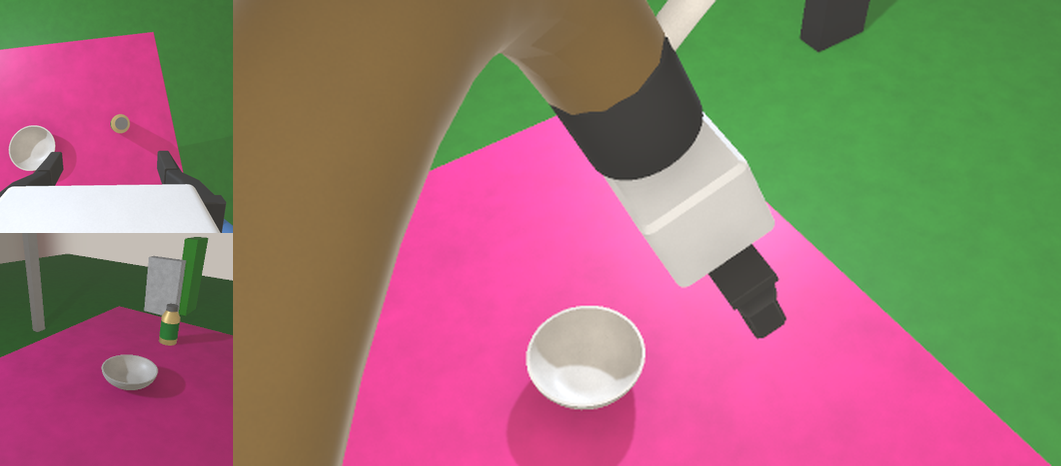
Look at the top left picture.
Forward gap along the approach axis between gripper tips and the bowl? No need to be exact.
31 centimeters.
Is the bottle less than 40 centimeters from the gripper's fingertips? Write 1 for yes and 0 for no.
1
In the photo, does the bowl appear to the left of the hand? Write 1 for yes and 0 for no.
1
